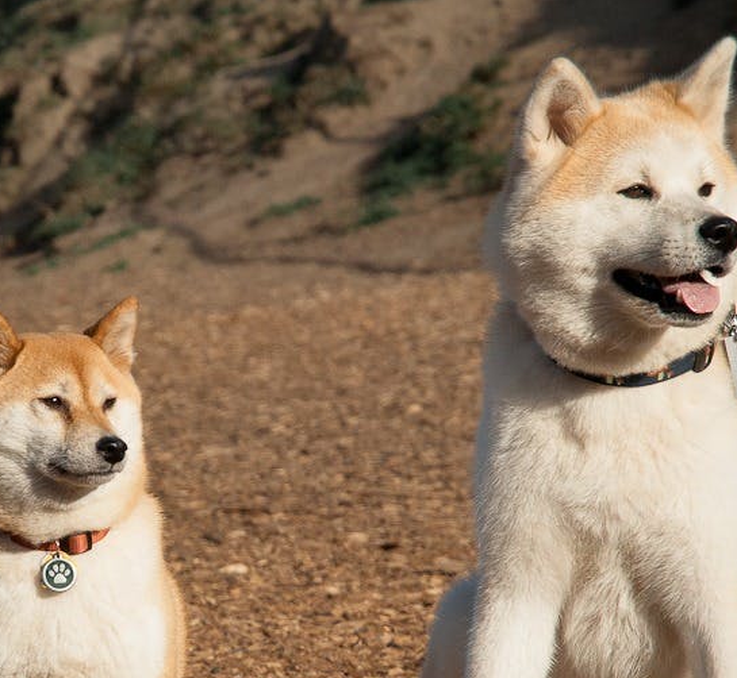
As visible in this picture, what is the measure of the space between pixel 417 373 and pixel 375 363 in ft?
1.65

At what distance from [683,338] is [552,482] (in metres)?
0.42

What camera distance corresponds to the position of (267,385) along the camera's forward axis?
952 centimetres

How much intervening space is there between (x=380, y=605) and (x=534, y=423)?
2810 millimetres

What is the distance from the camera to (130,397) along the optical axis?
3293mm

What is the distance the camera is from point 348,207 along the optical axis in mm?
15675

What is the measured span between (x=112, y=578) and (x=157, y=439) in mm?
5488

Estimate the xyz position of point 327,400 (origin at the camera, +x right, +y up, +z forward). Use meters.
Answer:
(-0.27, -0.41, 8.98)

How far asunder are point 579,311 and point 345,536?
368 centimetres

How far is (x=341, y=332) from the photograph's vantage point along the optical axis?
1067 centimetres

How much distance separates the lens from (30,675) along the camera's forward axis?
287 centimetres

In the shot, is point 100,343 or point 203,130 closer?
point 100,343

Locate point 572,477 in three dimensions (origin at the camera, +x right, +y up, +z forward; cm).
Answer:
(41, -28, 272)

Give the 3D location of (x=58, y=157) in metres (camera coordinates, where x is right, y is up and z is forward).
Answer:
(-4.72, 2.77, 20.75)

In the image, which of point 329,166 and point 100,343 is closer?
point 100,343

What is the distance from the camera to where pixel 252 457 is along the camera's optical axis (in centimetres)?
787

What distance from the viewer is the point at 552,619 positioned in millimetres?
2806

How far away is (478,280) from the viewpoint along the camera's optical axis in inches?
461

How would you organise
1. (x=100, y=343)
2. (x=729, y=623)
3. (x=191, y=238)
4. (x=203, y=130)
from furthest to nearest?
(x=203, y=130), (x=191, y=238), (x=100, y=343), (x=729, y=623)

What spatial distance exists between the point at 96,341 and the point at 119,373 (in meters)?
0.11

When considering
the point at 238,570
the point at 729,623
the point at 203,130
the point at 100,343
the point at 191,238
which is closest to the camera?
the point at 729,623

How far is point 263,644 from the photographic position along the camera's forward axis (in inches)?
200
